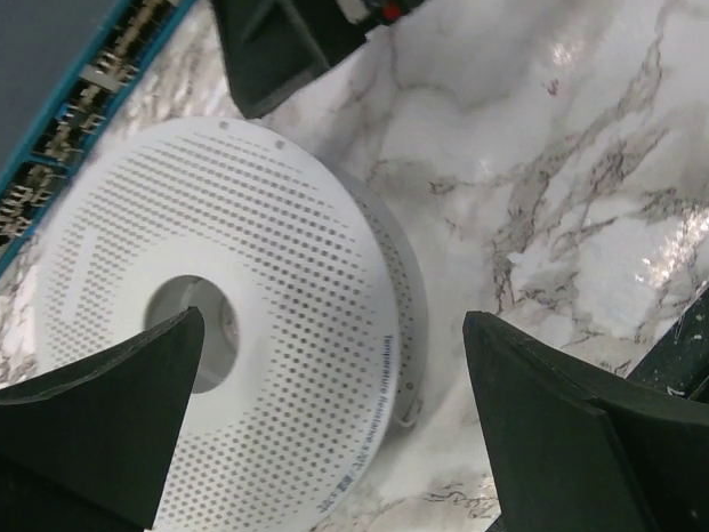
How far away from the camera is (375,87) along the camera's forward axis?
0.243 metres

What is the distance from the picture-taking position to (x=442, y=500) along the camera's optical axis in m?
0.233

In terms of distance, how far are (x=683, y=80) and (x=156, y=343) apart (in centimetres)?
23.7

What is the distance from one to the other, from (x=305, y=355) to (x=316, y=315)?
0.017m

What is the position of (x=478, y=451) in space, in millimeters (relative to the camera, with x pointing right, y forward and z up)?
(64, 227, -95)

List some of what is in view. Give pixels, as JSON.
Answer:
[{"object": "thin white cable", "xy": [407, 417]}]

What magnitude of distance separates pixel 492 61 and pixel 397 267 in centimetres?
11.5

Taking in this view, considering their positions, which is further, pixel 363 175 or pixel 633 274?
pixel 363 175

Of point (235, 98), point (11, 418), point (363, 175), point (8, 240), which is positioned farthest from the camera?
point (8, 240)

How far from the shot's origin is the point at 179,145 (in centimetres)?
20.5

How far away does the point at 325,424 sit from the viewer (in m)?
0.182

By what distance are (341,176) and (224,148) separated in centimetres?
7.3

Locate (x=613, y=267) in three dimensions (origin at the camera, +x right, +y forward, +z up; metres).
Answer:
(0.121, 0.206, -0.001)

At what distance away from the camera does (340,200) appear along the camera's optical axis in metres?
0.180

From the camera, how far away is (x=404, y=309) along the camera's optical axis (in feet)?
0.784

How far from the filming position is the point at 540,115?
0.710ft

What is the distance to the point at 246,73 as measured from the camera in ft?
0.547

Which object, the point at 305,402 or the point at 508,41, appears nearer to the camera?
the point at 305,402
